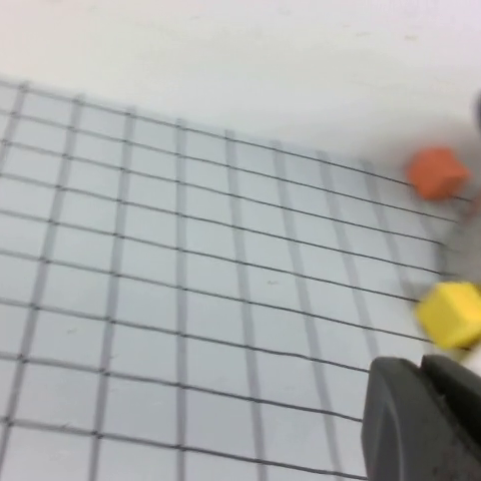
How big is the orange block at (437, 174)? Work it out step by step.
Actual size ≈ 5.1 cm
Opposite edges: (418, 152), (453, 193)
Apparent size = sqrt((453 - 418)^2 + (193 - 152)^2) = 54 px
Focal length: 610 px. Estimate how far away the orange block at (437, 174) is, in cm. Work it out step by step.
Depth = focal length * actual size / apparent size = 610 * 5.1 / 54 = 57.6 cm
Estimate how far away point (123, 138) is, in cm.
49.9
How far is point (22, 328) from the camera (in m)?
0.349
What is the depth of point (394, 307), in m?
0.454
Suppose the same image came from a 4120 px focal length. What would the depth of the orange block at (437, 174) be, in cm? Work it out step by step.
Depth = focal length * actual size / apparent size = 4120 * 5.1 / 54 = 389.1 cm
